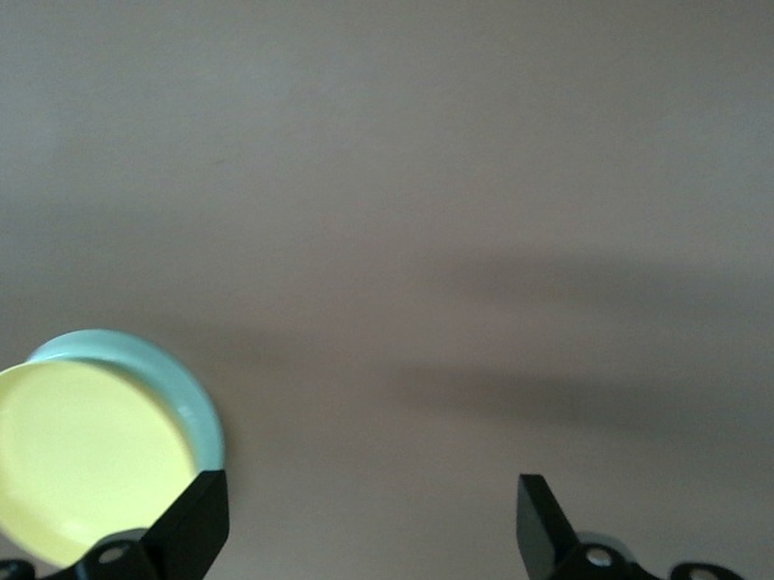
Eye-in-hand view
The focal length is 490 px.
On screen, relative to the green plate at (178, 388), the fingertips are lower.
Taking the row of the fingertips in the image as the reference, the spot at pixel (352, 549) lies below it.
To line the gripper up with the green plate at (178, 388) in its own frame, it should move 16.0 centimetres to the left and 2.4 centimetres down.
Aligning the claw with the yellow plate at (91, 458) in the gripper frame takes 24.0 centimetres to the left and 8.5 centimetres down.
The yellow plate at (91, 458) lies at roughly 38.5 centimetres from the camera.
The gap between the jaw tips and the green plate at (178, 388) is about 25.9 centimetres.
